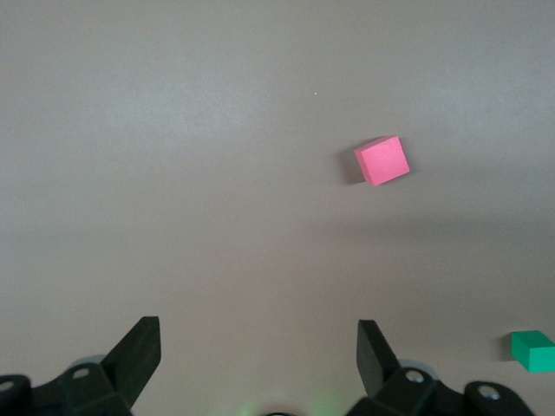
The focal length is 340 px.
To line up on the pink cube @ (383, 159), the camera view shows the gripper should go up.
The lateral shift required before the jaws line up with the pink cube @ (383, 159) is 168 mm right.
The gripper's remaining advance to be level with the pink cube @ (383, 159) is 362 mm.
